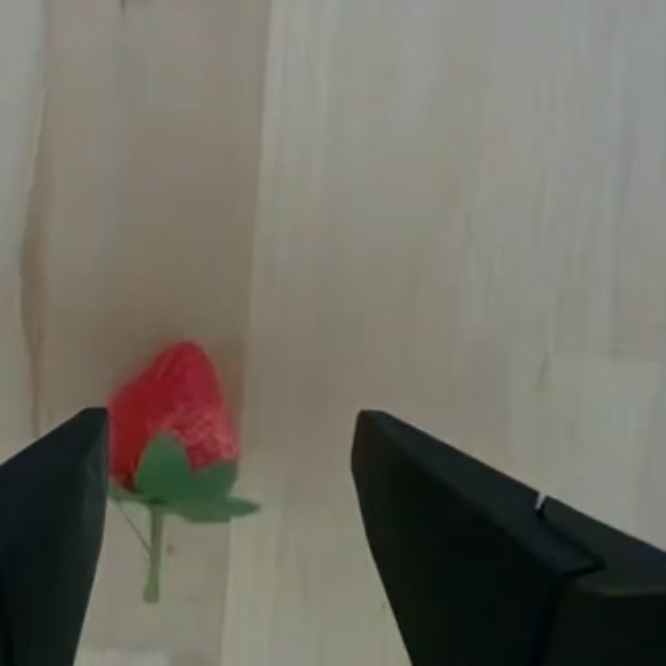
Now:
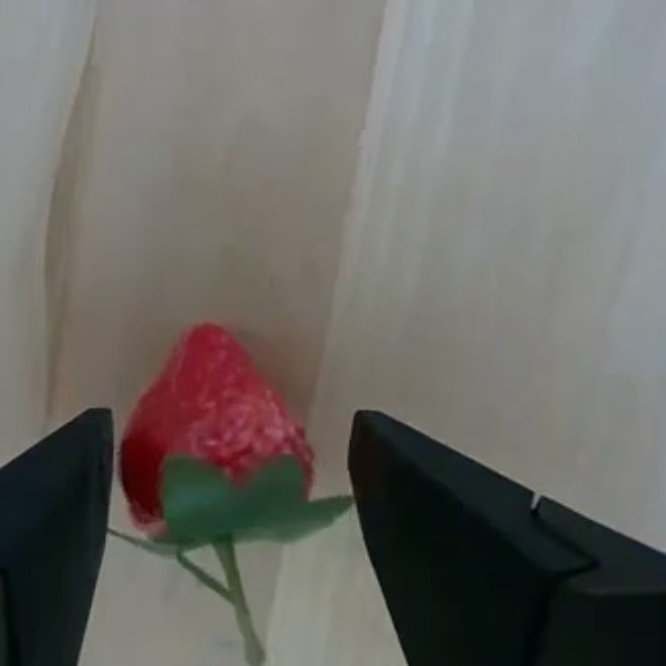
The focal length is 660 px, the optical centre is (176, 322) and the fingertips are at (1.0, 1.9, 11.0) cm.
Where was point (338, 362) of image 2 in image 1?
[258, 357]
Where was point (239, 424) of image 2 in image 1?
[205, 418]
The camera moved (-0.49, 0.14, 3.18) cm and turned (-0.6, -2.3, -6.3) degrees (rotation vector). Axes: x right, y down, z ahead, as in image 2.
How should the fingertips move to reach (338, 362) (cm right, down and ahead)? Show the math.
Match in image 1: (258, 357)
Lens distortion: small
Without the rotation = (258, 357) rotated by (0.6, 2.3, 6.3) degrees = (281, 361)
Shift in x = 281 − 338 = -57 px
Pixels from centre = 281 − 176 = 105 px
Depth = (focal length × move right − pixels from centre × move ahead) / shift = (660 × (-0.49) − 105 × 3.18) / (-57) = (-323.4 − 333.9) / (-57) = -657.3 / (-57) = 11.5 cm
Right of the camera = (x − centre x) × depth / focal length = (338 − 176) × 11.5 / 660 = 2.8 cm
Down from the camera = (y − centre y) × depth / focal length = (362 − 322) × 11.5 / 660 = 0.7 cm
From the fingertips = (right, down, depth) − fingertips = (2.8, 0.7, 11.5) − (1.0, 1.9, 11.0) = (1.8, -1.2, 0.5) cm
Between the fingers? maybe
